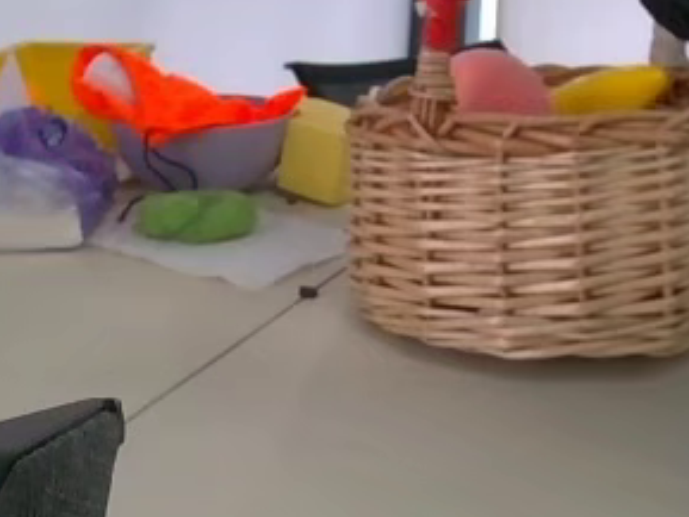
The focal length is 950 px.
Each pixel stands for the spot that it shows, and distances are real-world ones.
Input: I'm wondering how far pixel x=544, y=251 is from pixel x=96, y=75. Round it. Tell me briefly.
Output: approx 40 centimeters
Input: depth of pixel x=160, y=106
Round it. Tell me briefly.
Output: It's about 65 centimeters away.
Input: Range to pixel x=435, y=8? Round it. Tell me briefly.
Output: Somewhere near 39 centimeters.
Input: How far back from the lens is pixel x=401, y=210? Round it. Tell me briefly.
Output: Close to 41 centimeters.
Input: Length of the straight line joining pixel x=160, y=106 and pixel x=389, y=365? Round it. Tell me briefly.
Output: I'd say 31 centimeters.
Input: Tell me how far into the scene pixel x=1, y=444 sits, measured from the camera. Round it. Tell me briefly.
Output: I'd say 8 centimeters.
